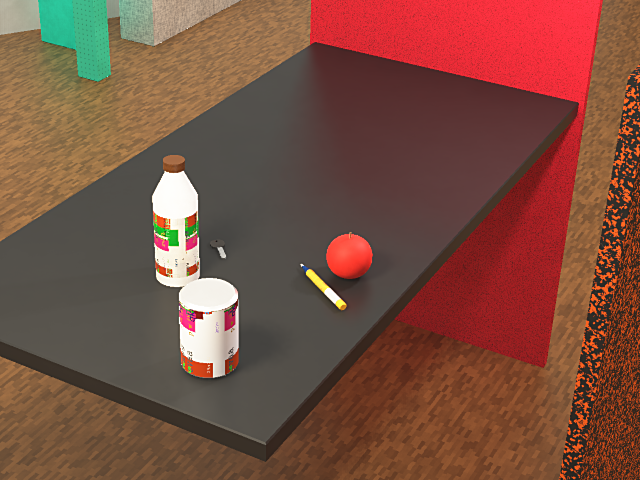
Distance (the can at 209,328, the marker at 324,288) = 0.3 m
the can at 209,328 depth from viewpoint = 1.5 m
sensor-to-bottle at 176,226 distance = 1.7 m
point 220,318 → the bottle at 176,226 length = 0.2 m
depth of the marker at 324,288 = 1.7 m
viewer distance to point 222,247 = 1.8 m
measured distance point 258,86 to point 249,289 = 0.7 m
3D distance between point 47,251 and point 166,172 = 0.3 m
